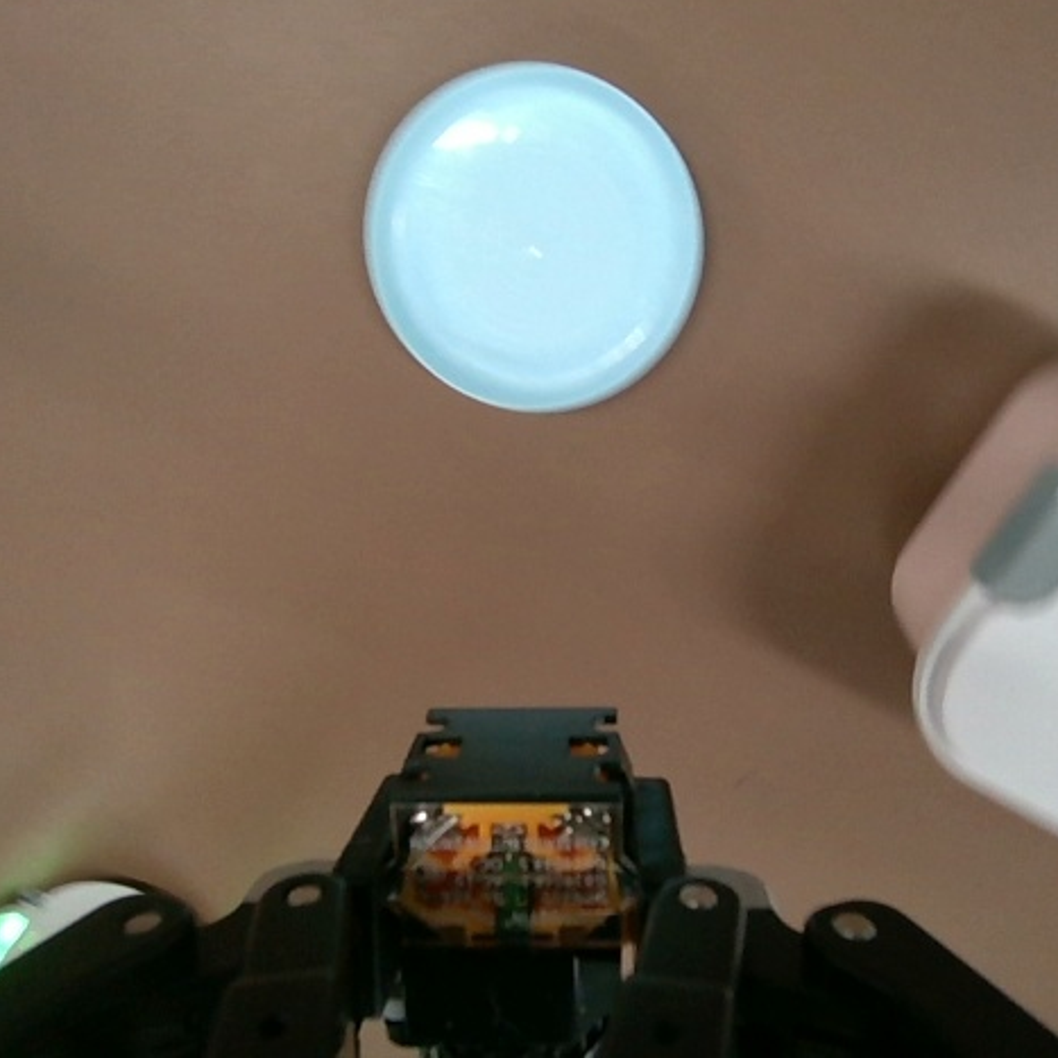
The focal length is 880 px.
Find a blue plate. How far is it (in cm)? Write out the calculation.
Pixel: (531, 236)
Edges: (533, 62), (533, 411)
Size in pixels = 411 - 62 = 349 px
Real size ≈ 18.9 cm
Distance = focal length · real size / size in pixels = 880 · 18.9 / 349 = 47.7 cm
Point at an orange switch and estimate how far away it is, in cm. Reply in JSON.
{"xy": [517, 857], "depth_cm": 12.7}
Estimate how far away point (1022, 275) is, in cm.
50.4
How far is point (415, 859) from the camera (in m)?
0.13
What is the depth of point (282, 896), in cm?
11.7
